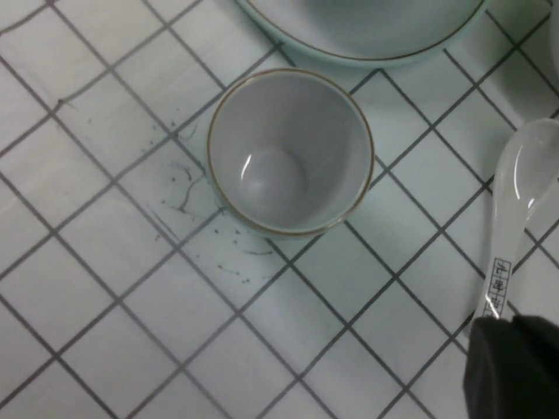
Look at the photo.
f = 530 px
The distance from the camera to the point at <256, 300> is twenty-nine centimetres.
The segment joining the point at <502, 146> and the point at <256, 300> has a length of eighteen centimetres.
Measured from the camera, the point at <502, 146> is thirty-two centimetres away.
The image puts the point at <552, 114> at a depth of thirty-three centimetres.
